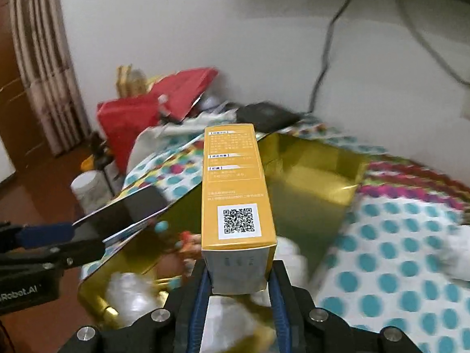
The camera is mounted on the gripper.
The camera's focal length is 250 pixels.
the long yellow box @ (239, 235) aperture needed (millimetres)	29
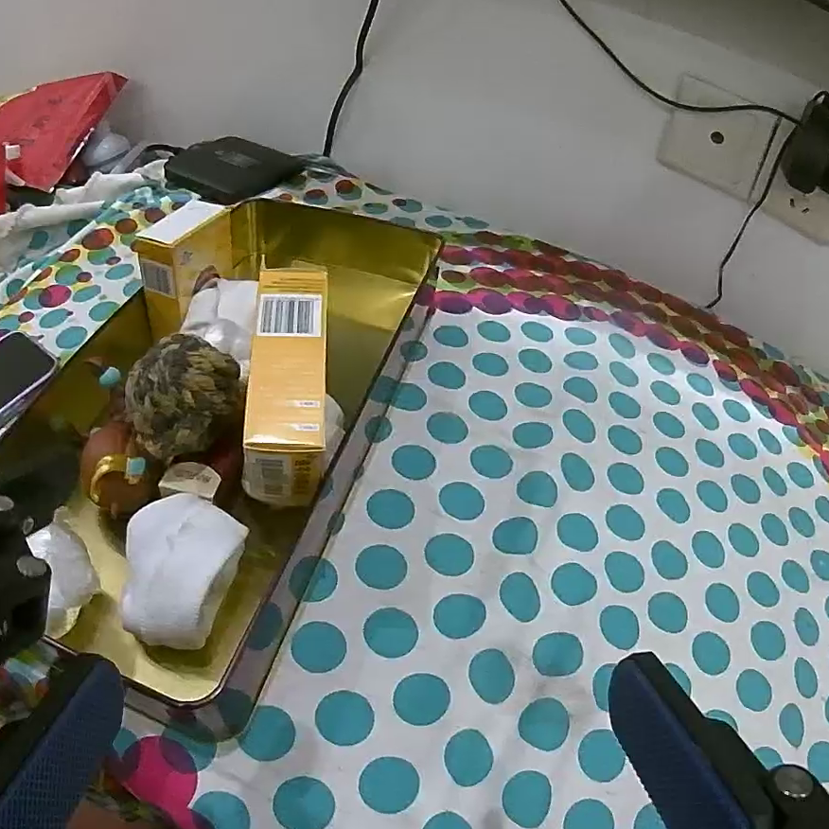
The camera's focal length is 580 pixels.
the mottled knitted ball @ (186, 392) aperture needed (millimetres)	54
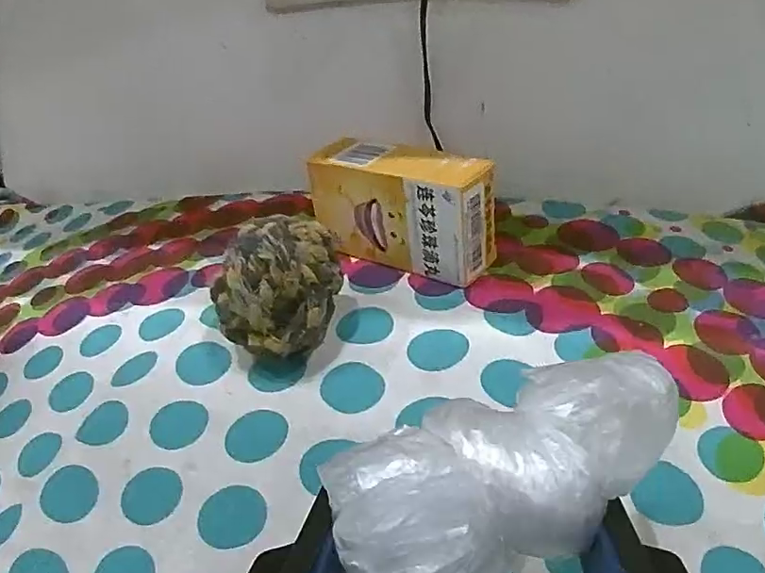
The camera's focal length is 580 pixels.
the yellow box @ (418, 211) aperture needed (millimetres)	56
